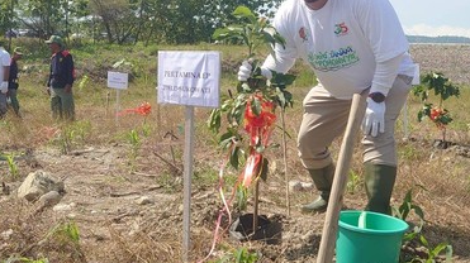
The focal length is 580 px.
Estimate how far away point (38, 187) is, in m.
3.650
